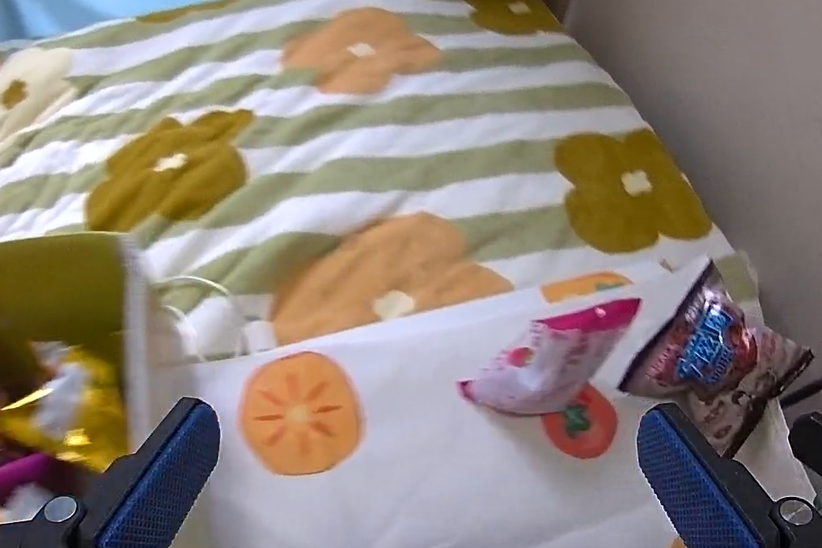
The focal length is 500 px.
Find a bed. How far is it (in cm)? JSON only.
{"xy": [286, 123], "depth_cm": 75.7}
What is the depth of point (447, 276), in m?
0.629
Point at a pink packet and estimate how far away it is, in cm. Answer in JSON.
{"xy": [551, 354], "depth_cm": 29.1}
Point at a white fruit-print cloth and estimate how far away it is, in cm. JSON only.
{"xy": [430, 545], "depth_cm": 27.7}
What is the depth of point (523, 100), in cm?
86.5
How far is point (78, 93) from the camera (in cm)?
74.7
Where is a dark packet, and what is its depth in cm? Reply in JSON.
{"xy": [722, 351], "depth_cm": 30.6}
